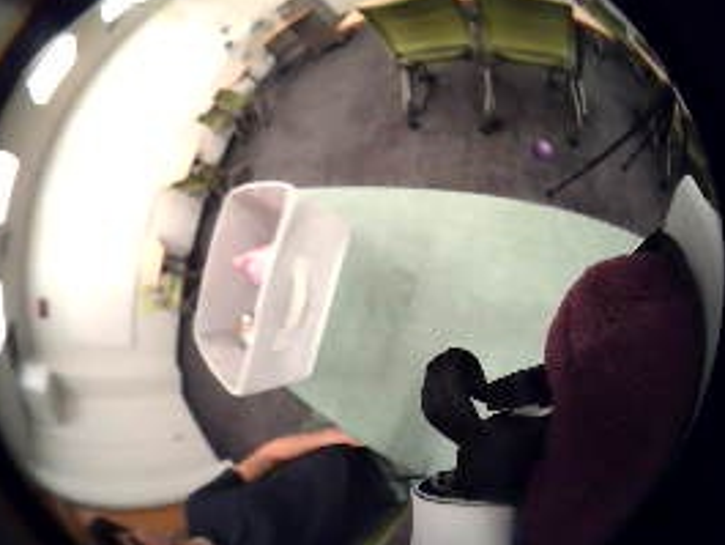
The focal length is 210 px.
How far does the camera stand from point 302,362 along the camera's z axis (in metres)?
0.36

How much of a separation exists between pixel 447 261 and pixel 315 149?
5.157ft

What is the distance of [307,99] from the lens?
1.65 metres

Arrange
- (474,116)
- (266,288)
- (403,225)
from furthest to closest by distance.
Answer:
(474,116) > (403,225) > (266,288)

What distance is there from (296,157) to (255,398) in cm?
205.7

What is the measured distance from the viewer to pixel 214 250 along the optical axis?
0.38 metres

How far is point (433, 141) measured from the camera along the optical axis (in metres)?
1.06

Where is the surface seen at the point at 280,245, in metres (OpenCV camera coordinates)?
(-0.105, -0.035, 0.259)

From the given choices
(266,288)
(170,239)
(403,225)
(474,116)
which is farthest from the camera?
(170,239)

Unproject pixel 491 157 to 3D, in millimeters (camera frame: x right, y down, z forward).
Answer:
(683, -551, 918)

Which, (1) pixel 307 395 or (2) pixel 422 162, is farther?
(2) pixel 422 162

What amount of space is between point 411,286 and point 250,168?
7.561 feet

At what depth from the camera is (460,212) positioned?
0.32 metres

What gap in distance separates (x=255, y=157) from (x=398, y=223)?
2.25 meters

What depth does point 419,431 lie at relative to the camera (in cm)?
29.7

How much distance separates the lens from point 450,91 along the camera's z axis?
3.392ft

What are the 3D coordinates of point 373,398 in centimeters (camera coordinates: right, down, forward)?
(2.6, 21.4, 33.8)

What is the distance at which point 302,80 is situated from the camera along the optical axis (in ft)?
5.85

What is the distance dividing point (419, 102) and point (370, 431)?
5.301 ft

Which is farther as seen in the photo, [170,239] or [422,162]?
[170,239]

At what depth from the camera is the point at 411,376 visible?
1.052 ft

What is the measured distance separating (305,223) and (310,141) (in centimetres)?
163.6
